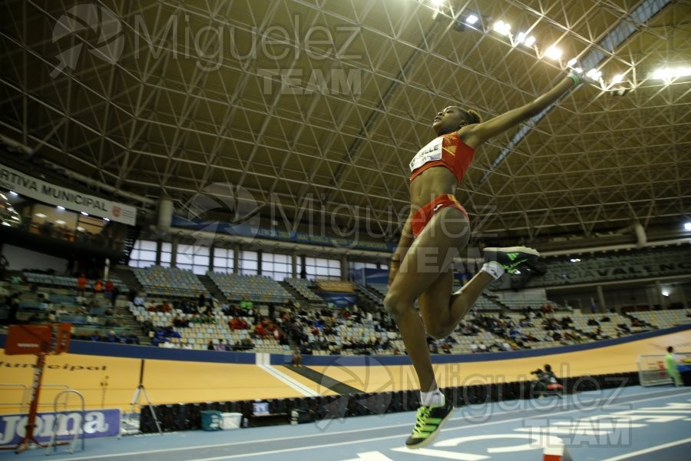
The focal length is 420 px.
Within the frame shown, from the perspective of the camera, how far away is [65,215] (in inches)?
769

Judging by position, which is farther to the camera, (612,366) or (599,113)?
(599,113)

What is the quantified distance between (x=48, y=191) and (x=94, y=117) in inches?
173

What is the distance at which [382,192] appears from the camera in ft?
103

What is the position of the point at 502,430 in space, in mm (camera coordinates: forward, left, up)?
(7113, -2639, -3362)

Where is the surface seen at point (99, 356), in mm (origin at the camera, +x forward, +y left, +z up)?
(13758, 7999, -4106)

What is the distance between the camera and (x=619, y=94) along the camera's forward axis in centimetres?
2266

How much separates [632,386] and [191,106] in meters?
21.1

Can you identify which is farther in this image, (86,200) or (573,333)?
(573,333)

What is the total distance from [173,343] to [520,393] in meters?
12.4

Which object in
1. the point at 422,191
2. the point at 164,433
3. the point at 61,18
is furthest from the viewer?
the point at 61,18

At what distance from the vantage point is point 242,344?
58.5ft

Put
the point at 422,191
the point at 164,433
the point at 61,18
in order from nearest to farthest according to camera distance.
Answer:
the point at 422,191 < the point at 164,433 < the point at 61,18

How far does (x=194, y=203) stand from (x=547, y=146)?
23706 millimetres

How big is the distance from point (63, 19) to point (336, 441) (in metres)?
18.0

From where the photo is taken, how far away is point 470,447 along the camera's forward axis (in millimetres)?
5676

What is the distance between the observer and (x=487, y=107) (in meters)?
24.1

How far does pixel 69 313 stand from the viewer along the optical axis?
15172 millimetres

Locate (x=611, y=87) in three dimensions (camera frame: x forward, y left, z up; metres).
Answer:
(22.55, -14.17, 7.59)

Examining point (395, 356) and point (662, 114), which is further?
point (662, 114)

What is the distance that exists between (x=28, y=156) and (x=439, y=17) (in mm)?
19151

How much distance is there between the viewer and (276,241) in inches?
1100

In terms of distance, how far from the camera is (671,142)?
27844 mm
